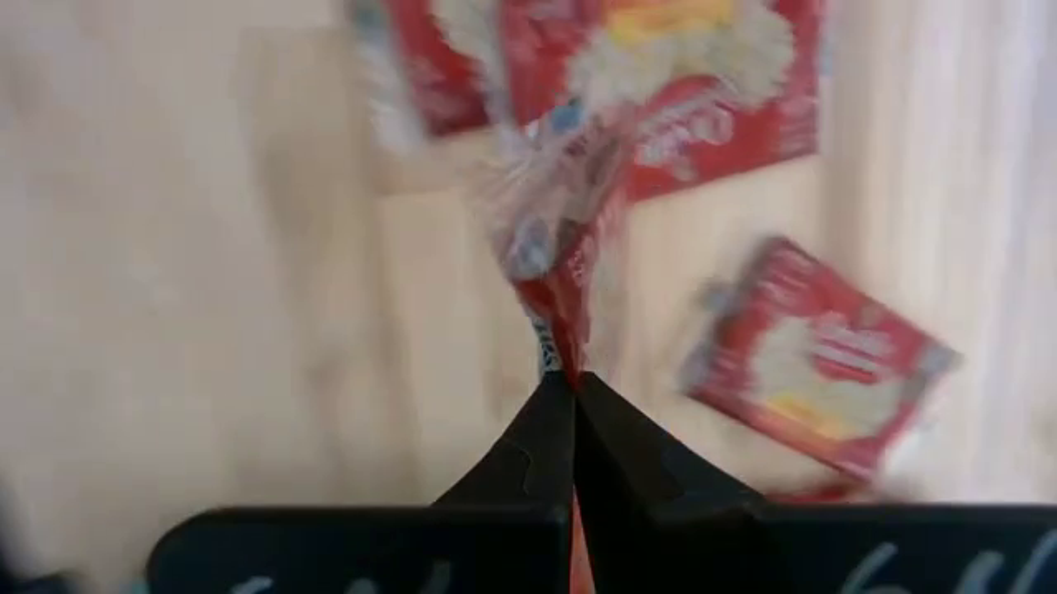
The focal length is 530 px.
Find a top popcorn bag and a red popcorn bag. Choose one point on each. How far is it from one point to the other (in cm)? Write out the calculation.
Top popcorn bag: at (706, 60), depth: about 25.8 cm
Red popcorn bag: at (810, 363), depth: about 33.6 cm
Difference across the image: about 18.2 cm
Depth difference = 33.6 - 25.8 = 7.8 cm
Total distance = sqrt(difference across the image^2 + depth difference^2) = sqrt(18.2^2 + 7.8^2) = 19.8 cm
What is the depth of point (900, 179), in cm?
31.9
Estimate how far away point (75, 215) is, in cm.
23.8
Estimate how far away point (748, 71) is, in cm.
26.3
